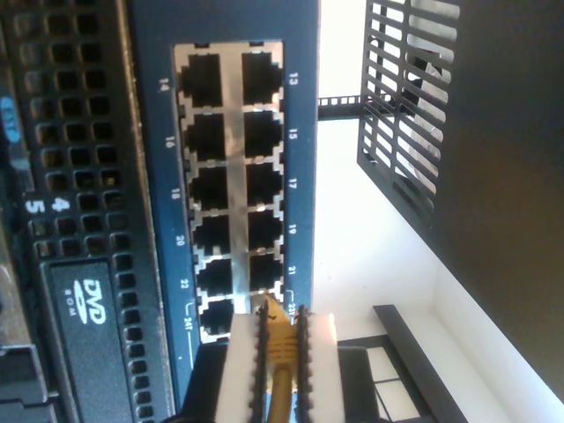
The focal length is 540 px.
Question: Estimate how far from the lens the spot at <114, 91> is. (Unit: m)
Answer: I'd say 0.117 meters.

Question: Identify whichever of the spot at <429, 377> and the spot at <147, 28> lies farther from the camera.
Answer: My answer is the spot at <429, 377>.

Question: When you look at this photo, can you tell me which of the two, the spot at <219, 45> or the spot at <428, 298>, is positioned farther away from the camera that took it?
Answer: The spot at <428, 298> is further.

